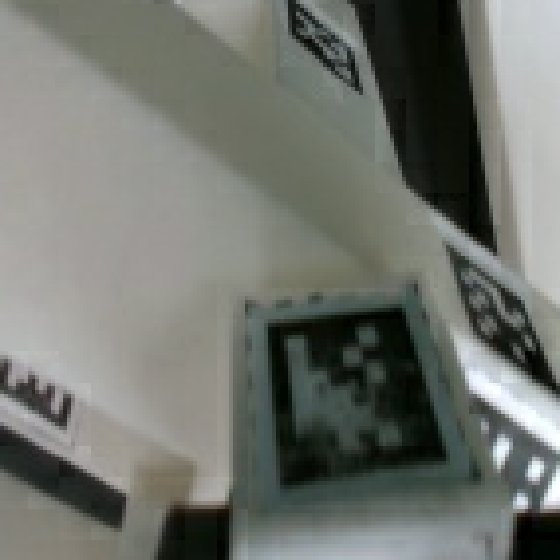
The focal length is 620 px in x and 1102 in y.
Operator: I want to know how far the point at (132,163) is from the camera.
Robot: The image puts the point at (132,163) at a depth of 0.091 m.
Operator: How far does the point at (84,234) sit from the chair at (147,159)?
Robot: Straight-line distance, the chair at (147,159) to the point at (84,234): 0.012 m.
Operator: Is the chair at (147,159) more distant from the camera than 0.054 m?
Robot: yes
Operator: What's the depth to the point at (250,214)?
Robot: As far as I can tell, the point at (250,214) is 0.095 m from the camera.
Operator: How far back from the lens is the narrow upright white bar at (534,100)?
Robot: The range from the camera to the narrow upright white bar at (534,100) is 0.165 m.
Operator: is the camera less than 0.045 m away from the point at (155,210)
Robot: no
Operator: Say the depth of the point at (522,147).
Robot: Measured from the camera, the point at (522,147) is 0.169 m away.
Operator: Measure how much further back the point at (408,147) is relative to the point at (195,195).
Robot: The point at (408,147) is more remote from the camera than the point at (195,195) by 0.108 m.
